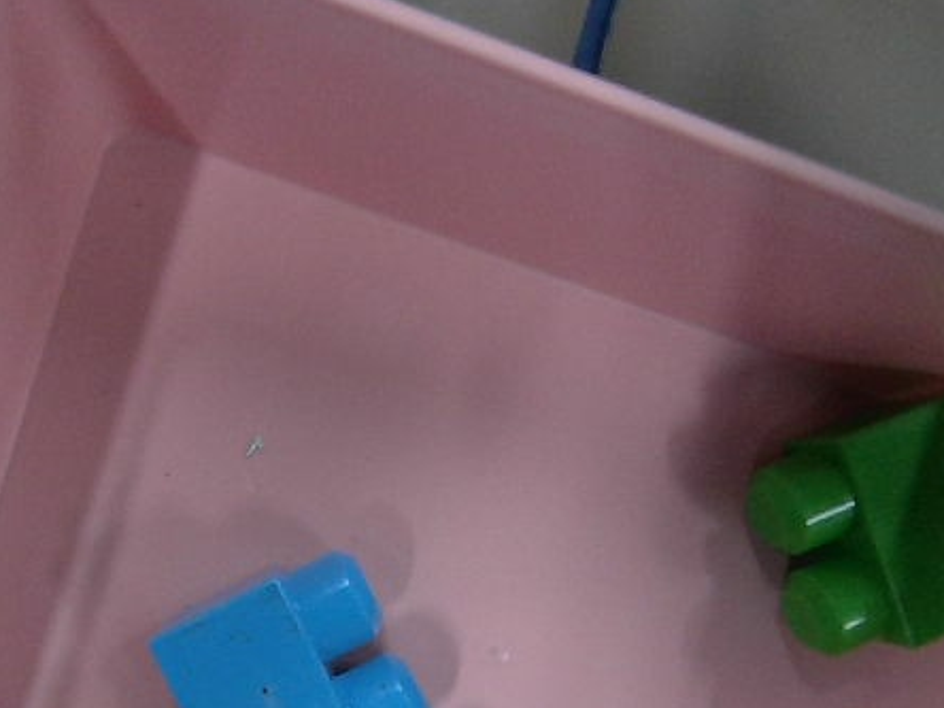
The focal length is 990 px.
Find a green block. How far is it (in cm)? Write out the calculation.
Location: (883, 509)
Edge pixels: (847, 432), (919, 645)
Span in pixels = √((919 − 847)² + (645 − 432)²) = 225 px
Real span ≈ 6.3 cm
Depth = focal length × real span ÷ span in pixels = 990 × 6.3 ÷ 225 = 27.7 cm
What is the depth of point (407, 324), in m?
0.289
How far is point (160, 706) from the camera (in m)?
0.291
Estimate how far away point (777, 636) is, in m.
0.304
